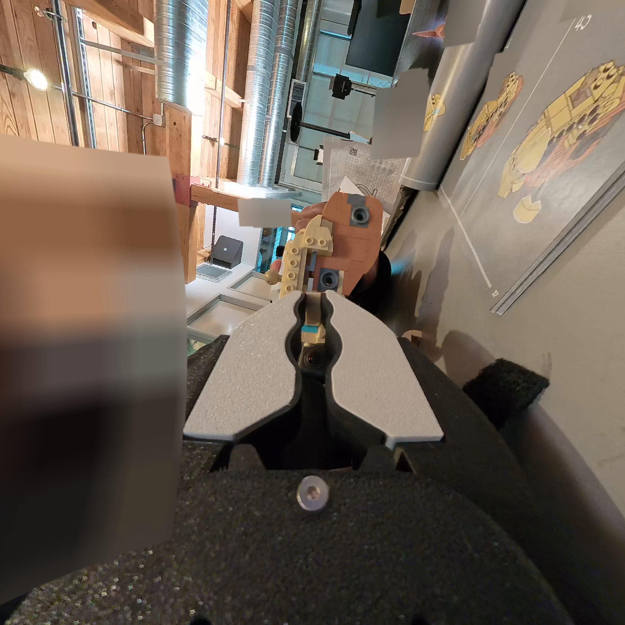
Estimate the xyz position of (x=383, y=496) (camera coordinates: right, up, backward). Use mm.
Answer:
(13, -35, -49)

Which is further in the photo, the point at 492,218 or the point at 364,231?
the point at 364,231

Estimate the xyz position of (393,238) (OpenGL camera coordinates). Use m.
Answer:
(0.133, 0.122, -0.433)

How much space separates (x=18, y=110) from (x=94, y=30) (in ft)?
3.365

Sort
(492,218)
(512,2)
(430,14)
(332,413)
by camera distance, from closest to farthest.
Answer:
(332,413)
(492,218)
(512,2)
(430,14)

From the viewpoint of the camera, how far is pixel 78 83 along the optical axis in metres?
2.201

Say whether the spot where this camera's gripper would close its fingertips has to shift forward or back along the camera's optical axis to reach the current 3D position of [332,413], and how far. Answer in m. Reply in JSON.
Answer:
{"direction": "back", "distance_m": 0.073}

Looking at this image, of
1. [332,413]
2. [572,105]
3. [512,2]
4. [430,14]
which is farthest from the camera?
[430,14]

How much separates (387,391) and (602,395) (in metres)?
0.053

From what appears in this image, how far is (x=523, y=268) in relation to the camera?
0.105m

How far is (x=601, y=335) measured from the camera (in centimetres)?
7.1

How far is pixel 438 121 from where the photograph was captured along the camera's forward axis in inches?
8.38

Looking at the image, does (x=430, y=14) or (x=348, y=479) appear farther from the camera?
(x=430, y=14)

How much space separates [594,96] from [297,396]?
14.7 cm

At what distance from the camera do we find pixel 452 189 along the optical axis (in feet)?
0.678

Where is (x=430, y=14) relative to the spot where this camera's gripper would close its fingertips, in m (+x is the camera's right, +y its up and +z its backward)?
(0.163, 0.402, -0.219)

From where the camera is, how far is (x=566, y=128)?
103mm

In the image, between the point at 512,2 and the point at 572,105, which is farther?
the point at 512,2

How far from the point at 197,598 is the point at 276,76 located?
582.1 centimetres

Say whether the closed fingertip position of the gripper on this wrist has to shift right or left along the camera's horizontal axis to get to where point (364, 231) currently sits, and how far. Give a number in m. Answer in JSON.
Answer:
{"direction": "right", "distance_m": 0.036}

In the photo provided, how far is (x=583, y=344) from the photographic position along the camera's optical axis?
0.075m

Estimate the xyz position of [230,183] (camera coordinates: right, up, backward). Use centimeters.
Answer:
(-139.4, 219.5, -444.8)

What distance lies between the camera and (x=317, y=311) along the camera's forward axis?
142 mm

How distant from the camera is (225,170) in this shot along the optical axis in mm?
4709

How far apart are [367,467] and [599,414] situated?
2.43 inches

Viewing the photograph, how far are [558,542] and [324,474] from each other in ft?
0.219

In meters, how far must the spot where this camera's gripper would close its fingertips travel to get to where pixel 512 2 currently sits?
0.231
